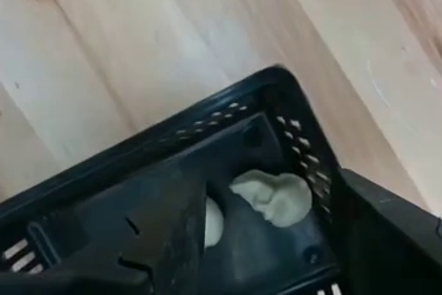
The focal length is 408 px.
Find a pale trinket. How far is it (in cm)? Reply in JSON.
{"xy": [273, 199], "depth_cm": 16.9}
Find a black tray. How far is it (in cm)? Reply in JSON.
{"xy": [132, 151], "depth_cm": 13.2}
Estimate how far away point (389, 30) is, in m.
0.17
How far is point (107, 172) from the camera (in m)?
0.15
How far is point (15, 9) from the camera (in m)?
0.19
